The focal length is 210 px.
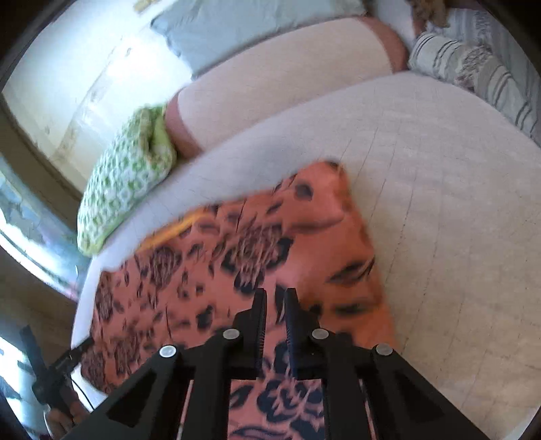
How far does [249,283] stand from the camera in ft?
0.596

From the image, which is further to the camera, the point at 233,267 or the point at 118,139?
the point at 118,139

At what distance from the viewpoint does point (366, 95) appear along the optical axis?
1.127ft

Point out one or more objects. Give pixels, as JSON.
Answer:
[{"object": "pale blue pillow", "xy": [236, 30]}]

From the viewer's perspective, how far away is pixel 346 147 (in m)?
0.272

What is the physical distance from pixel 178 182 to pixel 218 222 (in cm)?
32.0

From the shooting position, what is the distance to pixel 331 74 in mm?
421

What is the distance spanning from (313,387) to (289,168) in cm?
28.1

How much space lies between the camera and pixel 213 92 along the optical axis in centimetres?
47.5

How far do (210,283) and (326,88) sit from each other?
55.5 cm

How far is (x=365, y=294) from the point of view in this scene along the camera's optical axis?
126 mm

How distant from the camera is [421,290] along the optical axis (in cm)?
13.5

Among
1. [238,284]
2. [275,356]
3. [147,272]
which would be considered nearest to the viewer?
[275,356]

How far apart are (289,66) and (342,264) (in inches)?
21.94

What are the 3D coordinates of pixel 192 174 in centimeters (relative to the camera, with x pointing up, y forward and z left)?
(15.7, 47.9, 20.5)

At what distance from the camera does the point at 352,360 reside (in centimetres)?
6.3

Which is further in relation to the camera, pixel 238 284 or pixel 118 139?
pixel 118 139

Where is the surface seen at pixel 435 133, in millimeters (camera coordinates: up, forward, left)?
(154, 207, -239)
